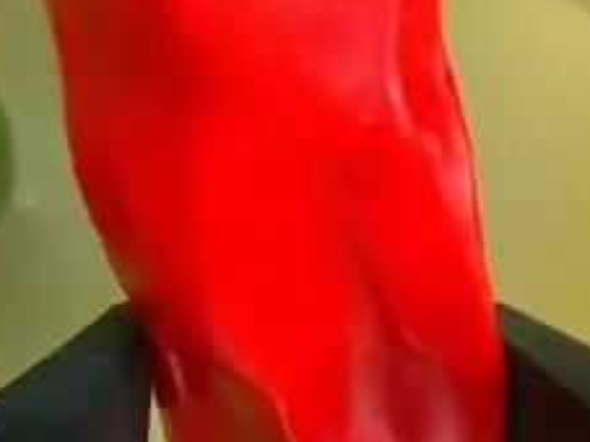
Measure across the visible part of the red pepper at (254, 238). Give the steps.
True size ≈ 3.8 cm
Opposite edges: (111, 259), (476, 206)
Size in the image = sqrt((476 - 111)^2 + (259 - 206)^2) = 369 px
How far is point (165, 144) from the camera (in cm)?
7.8
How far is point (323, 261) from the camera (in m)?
0.083
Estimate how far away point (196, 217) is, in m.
0.079
